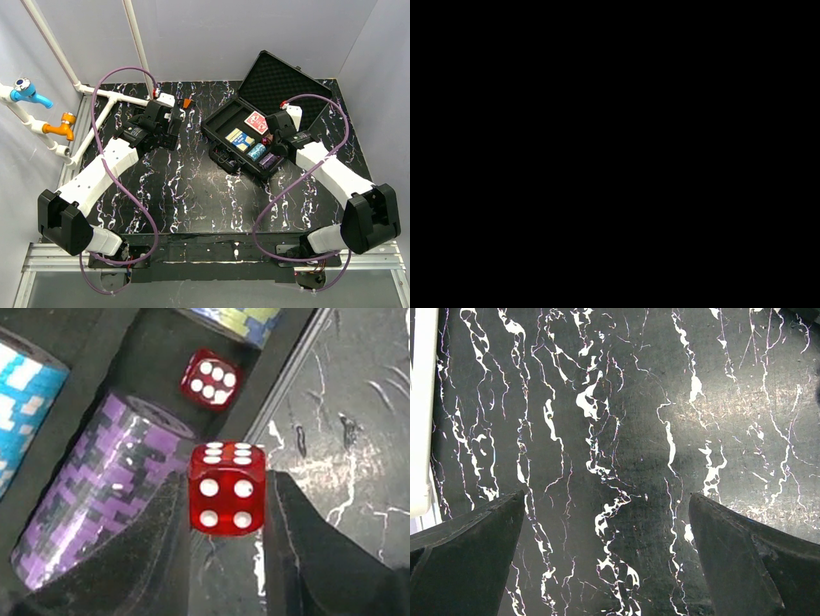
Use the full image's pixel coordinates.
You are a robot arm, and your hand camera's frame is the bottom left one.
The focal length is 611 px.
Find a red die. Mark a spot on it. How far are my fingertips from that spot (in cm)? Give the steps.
Where the fingertips would meet: pixel (230, 484), depth ~ 14.9 cm
Red die: pixel (227, 487), depth ~ 13.8 cm
Ahead = object depth - fingertip depth = 13.8 - 14.9 = -1.1 cm
Right of the fingertips ~ 0.0 cm
Down from the fingertips ~ -0.1 cm
Distance = sqrt(ahead**2 + right**2 + down**2) = sqrt((-1.1)**2 + 0.0**2 + (-0.1)**2) = 1.1 cm
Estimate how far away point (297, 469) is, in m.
0.268
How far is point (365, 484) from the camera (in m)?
0.273
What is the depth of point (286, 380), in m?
0.208
